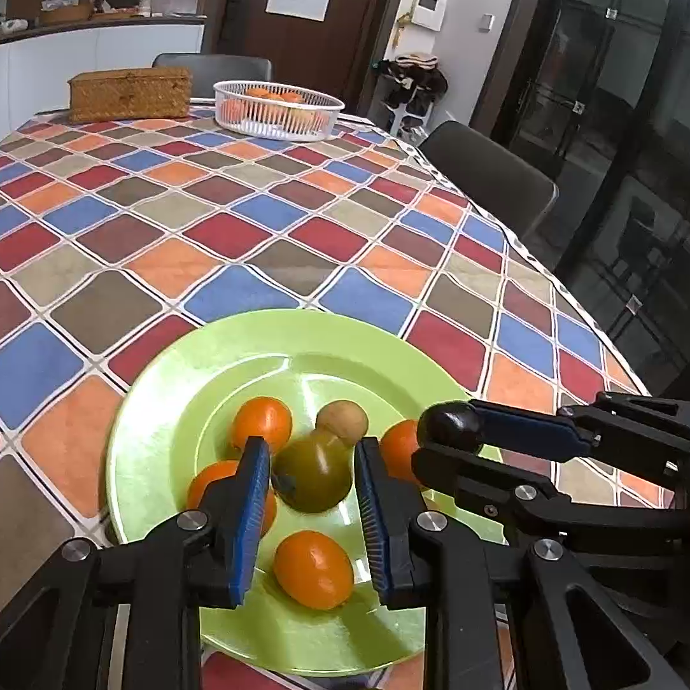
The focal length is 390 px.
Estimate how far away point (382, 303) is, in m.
0.33
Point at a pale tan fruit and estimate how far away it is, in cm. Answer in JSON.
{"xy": [342, 421], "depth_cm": 20.3}
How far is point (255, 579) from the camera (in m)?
0.15
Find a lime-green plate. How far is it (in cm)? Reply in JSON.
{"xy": [164, 426], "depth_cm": 18.9}
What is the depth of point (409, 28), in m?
1.57
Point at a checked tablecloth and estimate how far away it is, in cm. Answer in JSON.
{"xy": [126, 247], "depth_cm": 31.3}
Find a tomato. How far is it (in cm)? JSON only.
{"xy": [314, 477], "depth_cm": 15.8}
